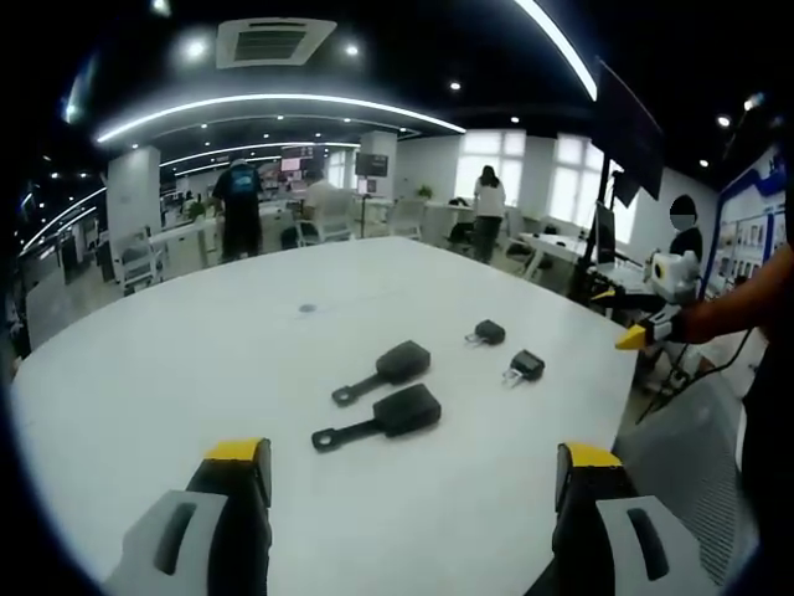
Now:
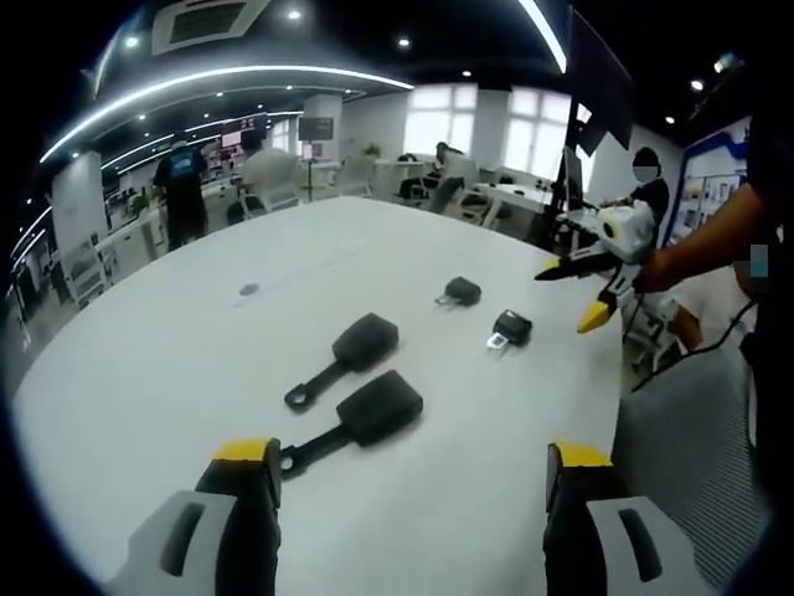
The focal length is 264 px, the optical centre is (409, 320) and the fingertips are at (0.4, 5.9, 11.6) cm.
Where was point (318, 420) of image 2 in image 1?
[356, 413]
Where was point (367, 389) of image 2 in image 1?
[399, 394]
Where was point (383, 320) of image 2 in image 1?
[419, 347]
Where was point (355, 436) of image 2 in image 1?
[384, 429]
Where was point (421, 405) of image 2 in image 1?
[439, 411]
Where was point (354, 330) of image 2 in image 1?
[394, 352]
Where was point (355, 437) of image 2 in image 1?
[384, 430]
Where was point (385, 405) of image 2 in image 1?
[411, 408]
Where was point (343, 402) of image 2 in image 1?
[378, 402]
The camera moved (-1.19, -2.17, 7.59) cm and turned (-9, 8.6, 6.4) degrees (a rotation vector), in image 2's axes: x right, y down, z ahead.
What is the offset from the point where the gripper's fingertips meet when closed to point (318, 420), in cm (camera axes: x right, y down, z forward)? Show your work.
Match in image 1: (356, 413)
Lens distortion: small
Without the rotation = (356, 413) rotated by (9, -8.6, -6.4) degrees = (325, 379)
Disparity in y = 379 - 420 = -41 px
Pixels from centre = 379 - 320 = 59 px
Depth = (focal length * move down - pixels from centre * move ahead) / disparity = (264 * (-2.17) - 59 * 7.59) / (-41) = (-572.88 - 447.81) / (-41) = -1020.69 / (-41) = 24.9 cm
Right of the camera ≈ -9.5 cm
Down from the camera ≈ 10.3 cm
Offset = (right, down, depth) - fingertips = (-9.5, 10.3, 24.9) - (0.4, 5.9, 11.6) = (-9.9, 4.4, 13.3) cm
Between the fingers? no
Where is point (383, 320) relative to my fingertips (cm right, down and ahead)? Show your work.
Match in image 1: (419, 347)
Lens distortion: small
Without the rotation = (419, 347) rotated by (9, -8.6, -6.4) degrees = (380, 306)
Disparity in y = 306 - 320 = -14 px
Pixels from centre = 306 - 320 = -14 px
Depth = (focal length * move down - pixels from centre * move ahead) / disparity = (264 * (-2.17) - (-14) * 7.59) / (-14) = (-572.88 - (-106.26)) / (-14) = -466.62 / (-14) = 33.3 cm
Right of the camera = (x - centre x) * depth / focal length = (383 - 409) * 33.3 / 264 = -3.3 cm
Down from the camera = (y - centre y) * depth / focal length = (320 - 320) * 33.3 / 264 = 0.0 cm
Offset = (right, down, depth) - fingertips = (-3.3, 0.0, 33.3) - (0.4, 5.9, 11.6) = (-3.7, -5.9, 21.7) cm
Between the fingers? no
